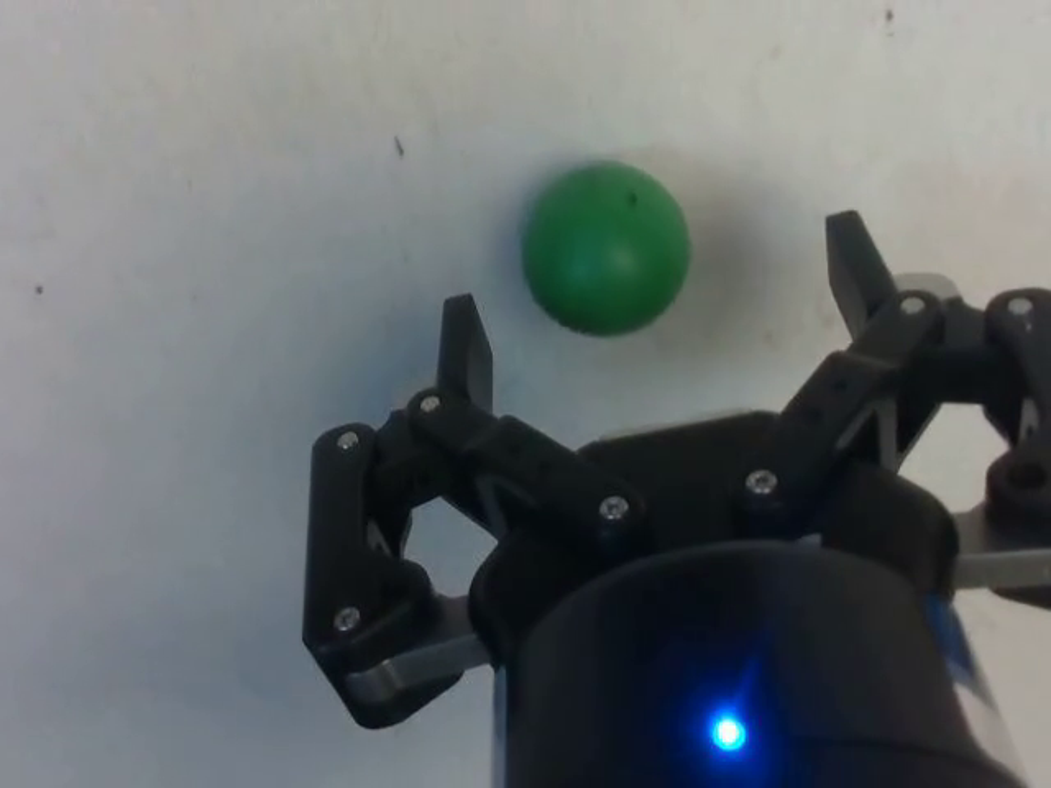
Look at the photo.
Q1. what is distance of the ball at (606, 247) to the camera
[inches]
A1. 9.4 in or so.

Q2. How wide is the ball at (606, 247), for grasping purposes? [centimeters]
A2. About 4.3 cm.

